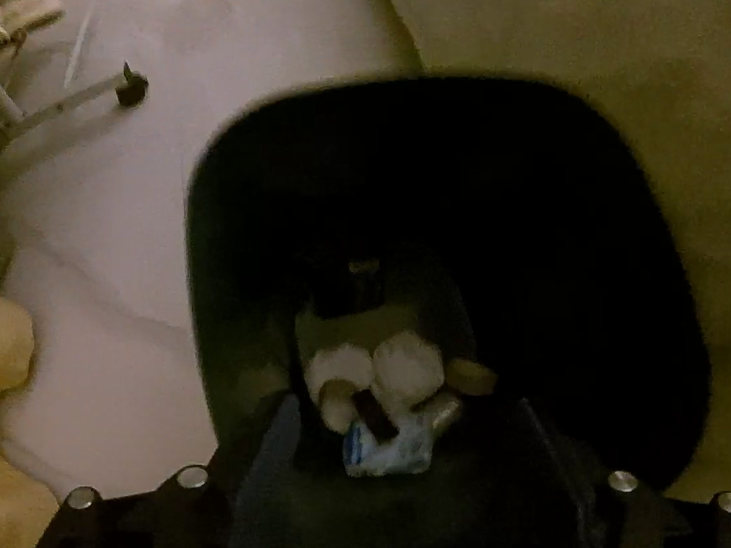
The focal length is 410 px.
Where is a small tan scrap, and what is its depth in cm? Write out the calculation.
Location: (474, 376)
Edge pixels: (445, 372), (495, 384)
Span in the image = √((495 − 445)² + (384 − 372)²) = 51 px
Actual span ≈ 5.2 cm
Distance from the camera = focal length × actual span / span in the image = 410 × 5.2 / 51 = 41.8 cm
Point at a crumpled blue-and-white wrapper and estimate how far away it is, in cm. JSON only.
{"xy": [388, 448], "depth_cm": 31.9}
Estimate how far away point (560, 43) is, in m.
0.21
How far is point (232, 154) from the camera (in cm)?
15.5
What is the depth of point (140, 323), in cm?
38.3
